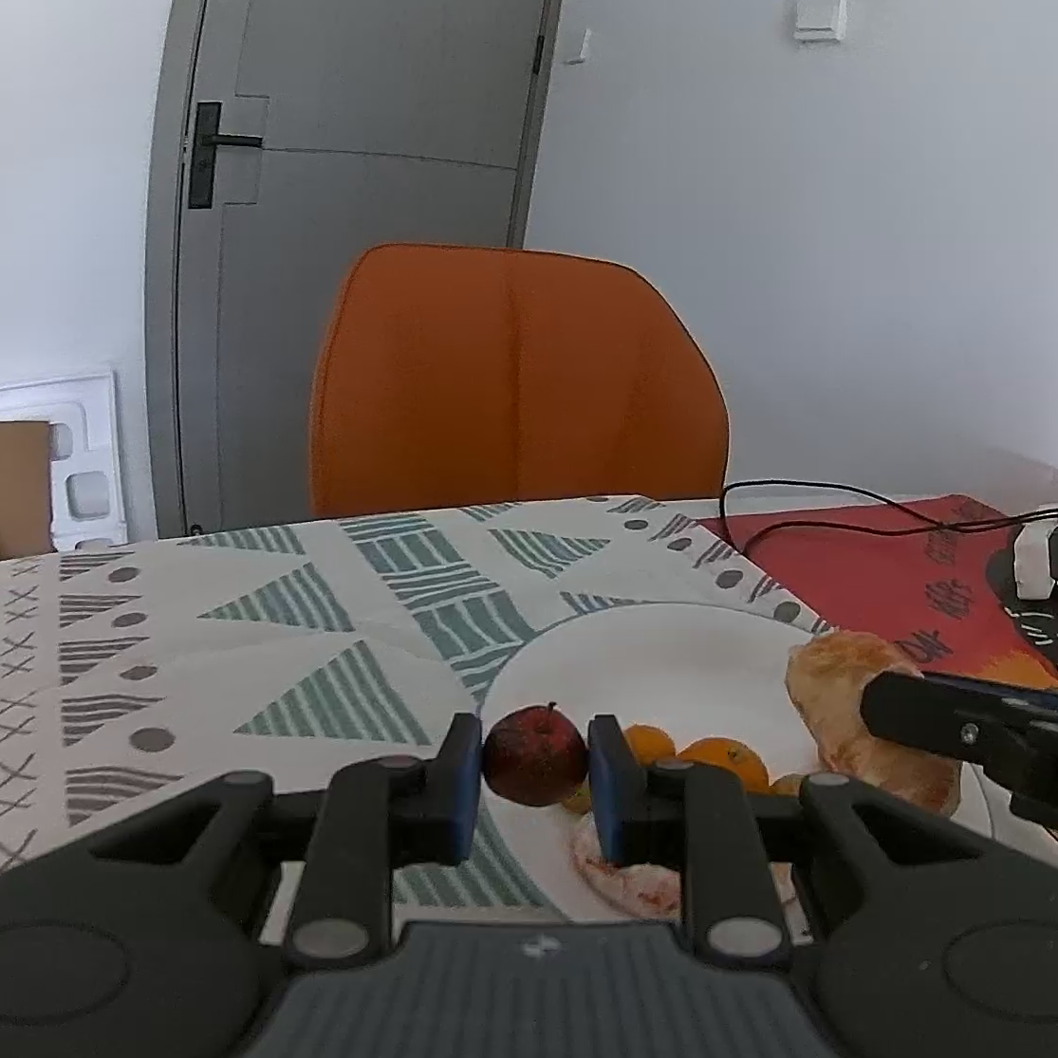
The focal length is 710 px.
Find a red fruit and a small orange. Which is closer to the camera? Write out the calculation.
Red fruit: pixel (532, 751), depth ≈ 13.0 cm
Small orange: pixel (653, 737), depth ≈ 26.1 cm
Depths: 13.0 < 26.1
Closer: red fruit
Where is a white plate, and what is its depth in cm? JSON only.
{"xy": [690, 669], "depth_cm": 31.2}
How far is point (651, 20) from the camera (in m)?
1.06
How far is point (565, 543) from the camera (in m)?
0.45
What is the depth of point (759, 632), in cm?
32.2
